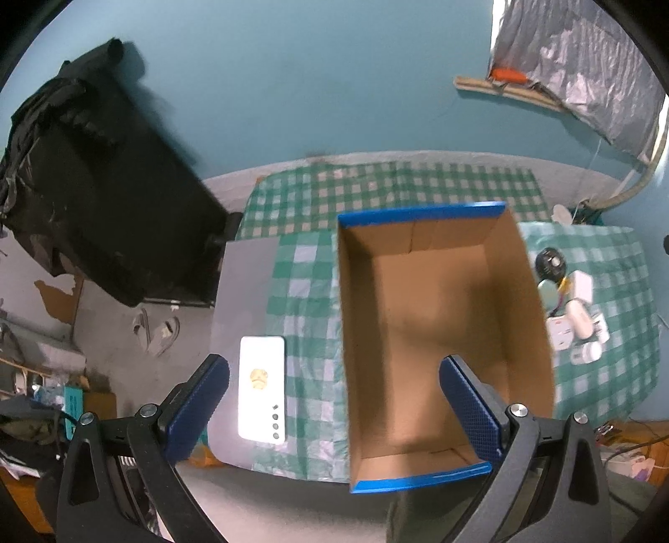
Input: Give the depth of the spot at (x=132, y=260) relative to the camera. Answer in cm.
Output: 63 cm.
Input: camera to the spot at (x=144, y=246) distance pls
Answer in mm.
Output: 680 mm.
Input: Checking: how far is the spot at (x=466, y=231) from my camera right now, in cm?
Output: 32 cm.
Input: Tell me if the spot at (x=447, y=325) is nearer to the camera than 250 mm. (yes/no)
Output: No.
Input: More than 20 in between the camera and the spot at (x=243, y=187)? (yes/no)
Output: Yes.
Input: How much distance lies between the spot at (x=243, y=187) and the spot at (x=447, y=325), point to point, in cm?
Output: 101 cm.
